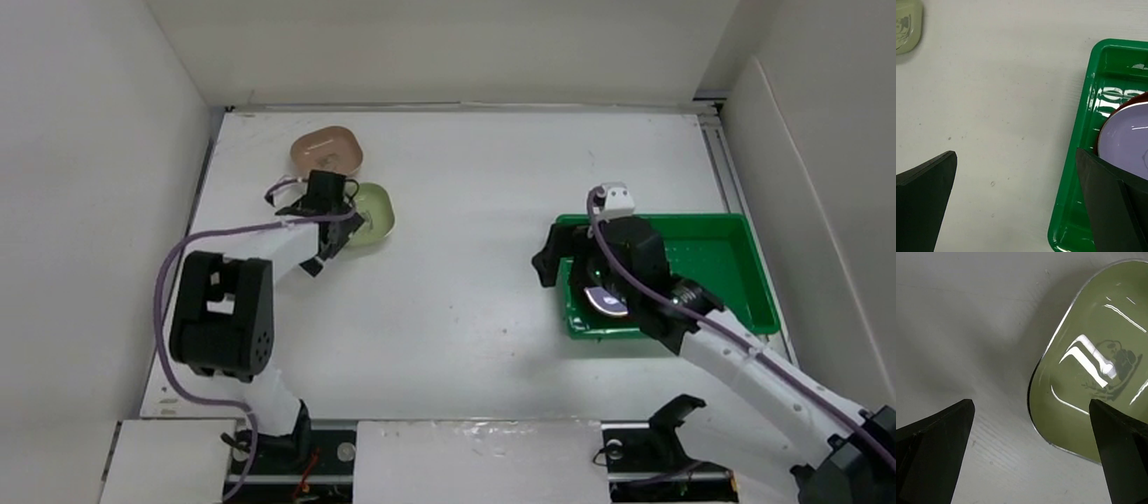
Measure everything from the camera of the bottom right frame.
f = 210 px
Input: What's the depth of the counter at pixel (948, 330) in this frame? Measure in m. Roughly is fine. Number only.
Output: 0.15
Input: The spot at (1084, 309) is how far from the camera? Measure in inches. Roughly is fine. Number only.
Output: 6
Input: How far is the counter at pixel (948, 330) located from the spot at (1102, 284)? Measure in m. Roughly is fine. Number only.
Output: 0.12
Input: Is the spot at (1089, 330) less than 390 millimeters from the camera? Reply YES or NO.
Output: YES
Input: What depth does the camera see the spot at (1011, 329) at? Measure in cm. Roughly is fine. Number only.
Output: 15
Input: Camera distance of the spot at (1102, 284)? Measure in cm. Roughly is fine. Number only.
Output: 15
